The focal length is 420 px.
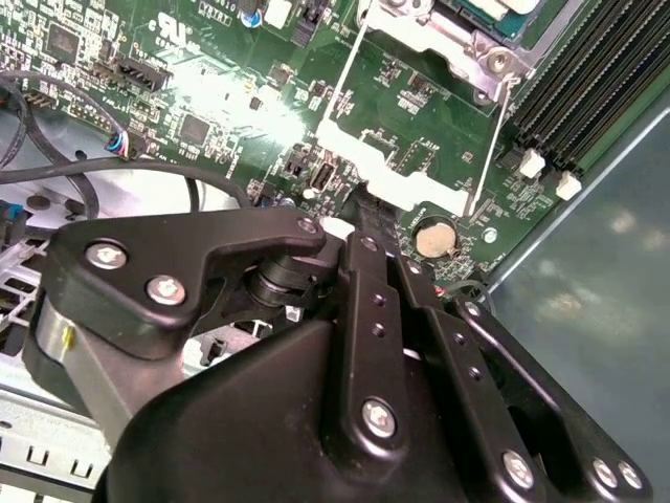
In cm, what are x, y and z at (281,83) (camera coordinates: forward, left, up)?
(17.1, 2.1, 6.8)

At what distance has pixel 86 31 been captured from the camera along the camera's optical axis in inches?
6.38

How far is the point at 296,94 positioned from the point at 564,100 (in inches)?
4.31

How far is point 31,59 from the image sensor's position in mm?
168

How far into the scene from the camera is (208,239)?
0.09 metres

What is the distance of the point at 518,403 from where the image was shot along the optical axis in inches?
3.94

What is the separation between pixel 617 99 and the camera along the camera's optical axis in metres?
0.17

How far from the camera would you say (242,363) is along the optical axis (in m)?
0.07

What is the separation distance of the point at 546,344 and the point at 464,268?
58mm

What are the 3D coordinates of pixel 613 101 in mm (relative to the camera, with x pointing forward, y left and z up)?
(168, -115, 61)

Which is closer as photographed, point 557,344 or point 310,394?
point 310,394

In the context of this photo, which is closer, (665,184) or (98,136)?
(665,184)

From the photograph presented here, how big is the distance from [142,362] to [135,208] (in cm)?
17.2

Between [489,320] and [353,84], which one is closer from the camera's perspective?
[489,320]

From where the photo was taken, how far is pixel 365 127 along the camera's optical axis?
0.588 ft

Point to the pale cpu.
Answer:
(500, 5)

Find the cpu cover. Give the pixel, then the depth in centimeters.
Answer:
(393, 183), 14.4 centimeters

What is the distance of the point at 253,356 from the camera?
0.237 ft

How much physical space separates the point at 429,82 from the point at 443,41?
17 mm
